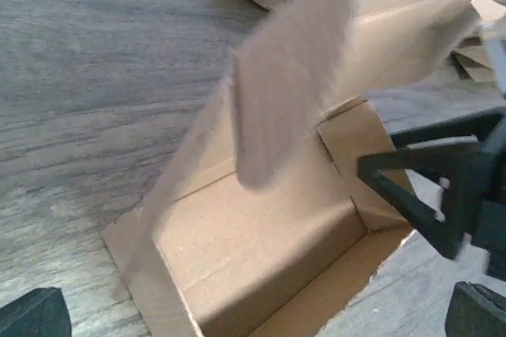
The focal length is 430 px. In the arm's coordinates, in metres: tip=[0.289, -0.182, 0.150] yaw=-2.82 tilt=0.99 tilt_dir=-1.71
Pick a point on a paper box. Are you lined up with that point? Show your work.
Paper box: at (235, 271)
Where the gripper would land, going straight down: (94, 328)
Gap right in the picture ≈ 0.077 m
Gap up in the picture ≈ 0.032 m
Picture right, in the arm's axes = (cos(yaw), sin(yaw)) = (cos(-2.82), sin(-2.82)) = (-0.949, -0.316)
Picture up, in the arm's axes = (-sin(yaw), cos(yaw)) = (0.316, -0.949)
Move = gap right × picture right + gap up × picture up = 0.077 × (-0.949, -0.316) + 0.032 × (0.316, -0.949) = (-0.063, -0.055) m
New position = tip + move = (0.289, -0.182) + (-0.063, -0.055) = (0.226, -0.237) m
Length of the move = √((-0.063)² + (-0.055)²) = 0.084 m
Lined up (within 0.02 m)? 0.084 ≥ 0.02, so no
